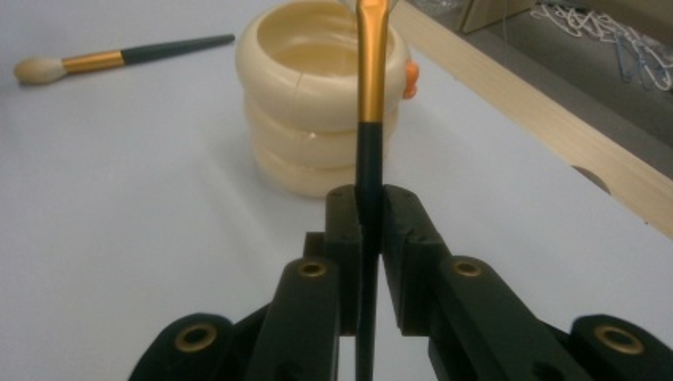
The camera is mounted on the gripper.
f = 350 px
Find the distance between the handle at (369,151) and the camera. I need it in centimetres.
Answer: ~9.1 cm
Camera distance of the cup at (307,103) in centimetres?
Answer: ~17.7 cm
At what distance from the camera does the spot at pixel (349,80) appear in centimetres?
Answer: ~17.7 cm
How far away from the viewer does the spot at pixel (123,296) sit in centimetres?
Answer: ~20.1 cm
